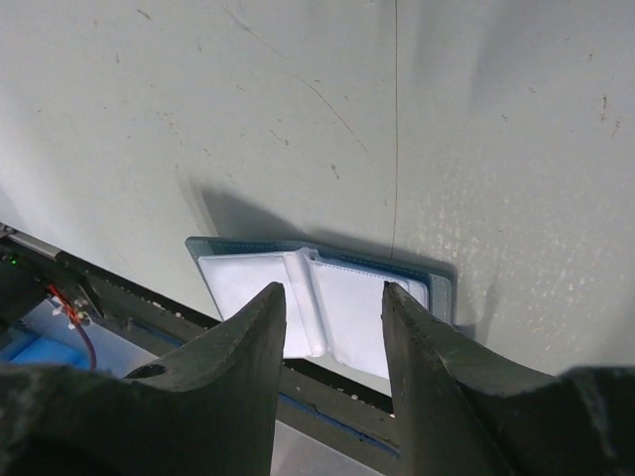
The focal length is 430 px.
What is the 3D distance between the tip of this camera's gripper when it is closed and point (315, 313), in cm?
12.2

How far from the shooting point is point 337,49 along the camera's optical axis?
0.512 feet

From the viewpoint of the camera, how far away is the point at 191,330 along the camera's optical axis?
403mm

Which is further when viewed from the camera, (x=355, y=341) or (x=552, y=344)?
(x=355, y=341)

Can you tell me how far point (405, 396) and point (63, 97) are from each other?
0.895 ft

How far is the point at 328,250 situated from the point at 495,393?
18.6 centimetres

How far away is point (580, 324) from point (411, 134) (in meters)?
0.111

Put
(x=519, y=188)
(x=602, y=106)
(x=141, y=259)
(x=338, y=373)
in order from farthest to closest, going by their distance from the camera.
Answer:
(x=141, y=259) → (x=338, y=373) → (x=519, y=188) → (x=602, y=106)

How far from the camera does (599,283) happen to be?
0.162 meters

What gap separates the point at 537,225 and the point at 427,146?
0.052 meters

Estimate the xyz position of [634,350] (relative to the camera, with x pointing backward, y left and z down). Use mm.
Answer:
(-174, -135, 48)

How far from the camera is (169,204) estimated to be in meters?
0.284

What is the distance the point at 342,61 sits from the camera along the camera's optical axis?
0.158 m

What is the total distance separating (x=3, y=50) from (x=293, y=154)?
0.674 ft

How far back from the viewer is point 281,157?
20.6 cm

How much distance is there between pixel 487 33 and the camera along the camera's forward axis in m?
0.128

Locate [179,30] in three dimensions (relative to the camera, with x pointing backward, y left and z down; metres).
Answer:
(-0.188, 0.060, -0.091)

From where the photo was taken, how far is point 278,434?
18.79 inches

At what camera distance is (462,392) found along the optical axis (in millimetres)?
56

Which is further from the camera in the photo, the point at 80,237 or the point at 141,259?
the point at 80,237

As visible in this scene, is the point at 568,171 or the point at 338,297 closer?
the point at 568,171

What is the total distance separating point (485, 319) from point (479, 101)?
0.366ft

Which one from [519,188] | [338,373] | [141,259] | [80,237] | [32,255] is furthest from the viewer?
[32,255]

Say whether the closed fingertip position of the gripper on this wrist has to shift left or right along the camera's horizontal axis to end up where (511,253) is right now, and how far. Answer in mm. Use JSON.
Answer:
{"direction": "right", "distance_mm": 75}

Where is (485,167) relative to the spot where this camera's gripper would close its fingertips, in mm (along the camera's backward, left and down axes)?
(-7, -57, -44)

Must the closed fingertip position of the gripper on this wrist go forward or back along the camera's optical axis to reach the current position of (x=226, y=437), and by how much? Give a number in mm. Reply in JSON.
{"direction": "back", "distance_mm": 82}

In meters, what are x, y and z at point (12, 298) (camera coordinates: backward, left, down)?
(-0.474, 0.332, 0.067)
